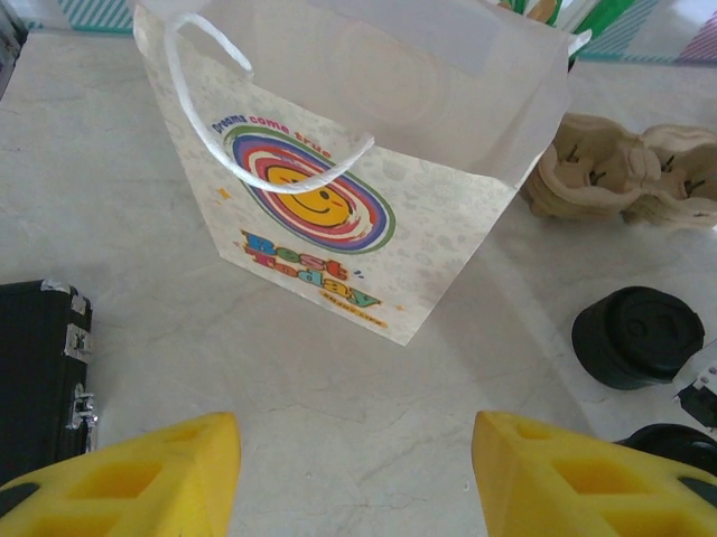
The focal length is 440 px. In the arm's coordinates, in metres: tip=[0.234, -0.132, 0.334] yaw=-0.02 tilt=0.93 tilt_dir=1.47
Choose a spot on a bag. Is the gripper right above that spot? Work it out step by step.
Bag: pixel (364, 226)
Going straight down, the gripper lands at: (314, 478)
Gap right in the picture ≈ 0.022 m
Gap up in the picture ≈ 0.138 m
Picture right, in the arm's axes = (cos(yaw), sin(yaw)) = (cos(-0.02), sin(-0.02)) = (1.000, -0.020)
Picture up, in the arm's axes = (-sin(yaw), cos(yaw)) = (0.020, 1.000)
Move = gap right · picture right + gap up · picture up = 0.022 · (1.000, -0.020) + 0.138 · (0.020, 1.000) = (0.025, 0.138) m
New position = tip + move = (0.234, -0.132) + (0.025, 0.138) = (0.259, 0.006) m
Distance to move = √(0.025² + 0.138²) = 0.140 m
Lined up (within 0.02 m)? 0.140 ≥ 0.02, so no
